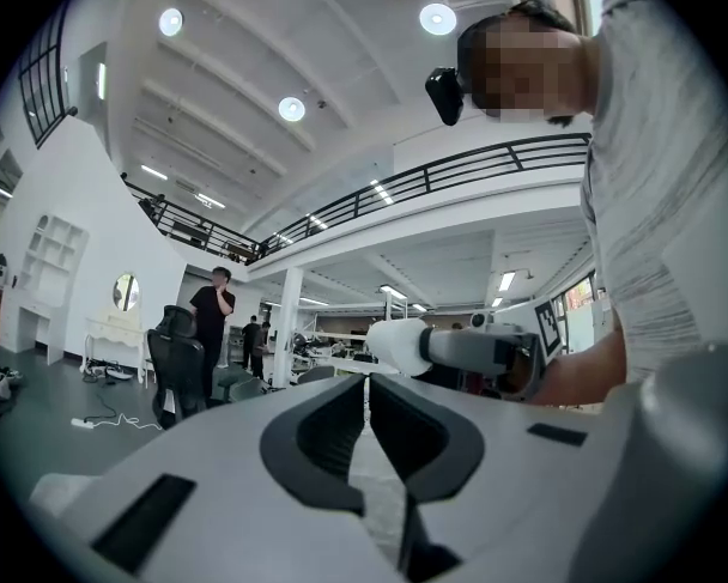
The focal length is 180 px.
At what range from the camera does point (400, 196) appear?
109.19 inches

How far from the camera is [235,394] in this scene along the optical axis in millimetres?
2438

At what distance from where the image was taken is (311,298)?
5766mm

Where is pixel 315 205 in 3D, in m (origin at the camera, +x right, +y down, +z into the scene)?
(-1.696, -2.996, 5.800)

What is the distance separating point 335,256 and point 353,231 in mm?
531

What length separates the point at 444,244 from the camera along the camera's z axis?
2.65 metres

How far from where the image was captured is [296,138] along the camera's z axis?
3.92 m

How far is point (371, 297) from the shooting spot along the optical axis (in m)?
6.05

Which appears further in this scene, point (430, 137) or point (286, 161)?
point (286, 161)

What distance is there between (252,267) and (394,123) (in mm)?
4972

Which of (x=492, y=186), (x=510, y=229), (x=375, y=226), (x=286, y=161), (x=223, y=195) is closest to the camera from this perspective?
(x=492, y=186)

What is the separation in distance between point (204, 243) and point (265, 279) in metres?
2.13

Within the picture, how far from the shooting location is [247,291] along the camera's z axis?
17.463 ft

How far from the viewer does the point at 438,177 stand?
7.482 ft

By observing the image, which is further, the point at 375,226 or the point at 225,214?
the point at 225,214

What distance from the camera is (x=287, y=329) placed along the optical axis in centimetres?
313.0

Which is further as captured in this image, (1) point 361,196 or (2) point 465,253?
(1) point 361,196

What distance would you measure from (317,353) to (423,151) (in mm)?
3875

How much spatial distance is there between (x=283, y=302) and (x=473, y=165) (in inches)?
153.57

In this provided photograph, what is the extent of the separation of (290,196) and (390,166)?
3059mm

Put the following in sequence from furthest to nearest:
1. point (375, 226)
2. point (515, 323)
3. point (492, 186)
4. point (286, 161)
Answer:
point (286, 161) → point (375, 226) → point (492, 186) → point (515, 323)

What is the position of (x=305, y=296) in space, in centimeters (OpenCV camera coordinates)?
(-186.2, 15.9, 565.4)

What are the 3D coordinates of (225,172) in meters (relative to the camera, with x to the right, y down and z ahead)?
(-4.578, -3.859, 4.412)
